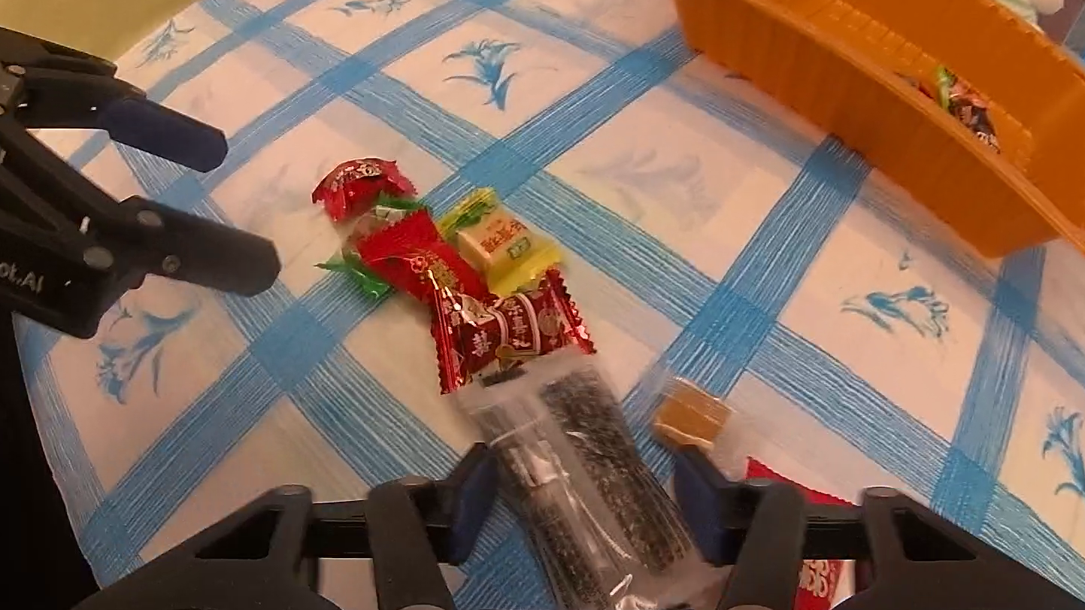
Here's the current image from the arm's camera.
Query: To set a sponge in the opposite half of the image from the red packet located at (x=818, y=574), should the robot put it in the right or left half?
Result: left
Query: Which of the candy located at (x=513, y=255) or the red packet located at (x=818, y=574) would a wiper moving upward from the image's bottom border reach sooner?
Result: the red packet
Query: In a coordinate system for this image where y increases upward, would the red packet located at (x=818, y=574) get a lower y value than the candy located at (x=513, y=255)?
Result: yes
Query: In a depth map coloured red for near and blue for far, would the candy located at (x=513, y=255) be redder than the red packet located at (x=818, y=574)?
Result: no
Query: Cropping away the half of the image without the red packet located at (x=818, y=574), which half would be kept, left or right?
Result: right
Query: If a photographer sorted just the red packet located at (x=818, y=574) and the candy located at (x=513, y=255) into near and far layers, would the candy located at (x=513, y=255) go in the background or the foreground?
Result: the background
